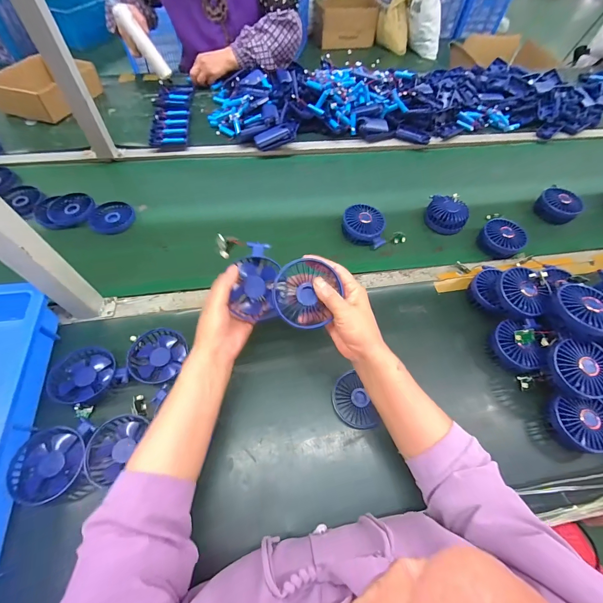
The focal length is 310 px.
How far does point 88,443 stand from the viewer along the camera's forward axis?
411mm

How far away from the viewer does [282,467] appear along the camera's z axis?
437 mm

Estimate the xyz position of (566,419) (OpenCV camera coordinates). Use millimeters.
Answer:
(391, 175, 450)

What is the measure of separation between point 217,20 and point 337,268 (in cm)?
91.4

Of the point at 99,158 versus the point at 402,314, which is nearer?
the point at 402,314

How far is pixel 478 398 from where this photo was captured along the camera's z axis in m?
0.52

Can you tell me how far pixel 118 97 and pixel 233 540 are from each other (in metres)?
1.08

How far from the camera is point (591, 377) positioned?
433 millimetres

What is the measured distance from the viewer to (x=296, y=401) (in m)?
0.48

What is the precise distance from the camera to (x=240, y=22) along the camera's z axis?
0.86m

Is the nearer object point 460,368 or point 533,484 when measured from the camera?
point 533,484

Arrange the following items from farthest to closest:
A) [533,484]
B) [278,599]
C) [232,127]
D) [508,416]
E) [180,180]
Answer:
[232,127], [180,180], [508,416], [533,484], [278,599]

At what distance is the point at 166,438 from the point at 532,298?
1.877ft

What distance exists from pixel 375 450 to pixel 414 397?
0.12m

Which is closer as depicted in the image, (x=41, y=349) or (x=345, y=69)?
(x=41, y=349)

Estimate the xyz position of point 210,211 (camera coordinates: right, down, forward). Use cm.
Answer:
(-21.4, -21.1, 72.9)

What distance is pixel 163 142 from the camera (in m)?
0.75

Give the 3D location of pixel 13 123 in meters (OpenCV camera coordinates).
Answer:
(-0.718, -0.444, 0.777)

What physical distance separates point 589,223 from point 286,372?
903 millimetres

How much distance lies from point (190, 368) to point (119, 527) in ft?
0.52

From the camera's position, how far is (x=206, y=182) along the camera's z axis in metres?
0.73

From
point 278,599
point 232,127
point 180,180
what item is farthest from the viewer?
point 232,127

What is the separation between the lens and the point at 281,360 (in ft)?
1.59
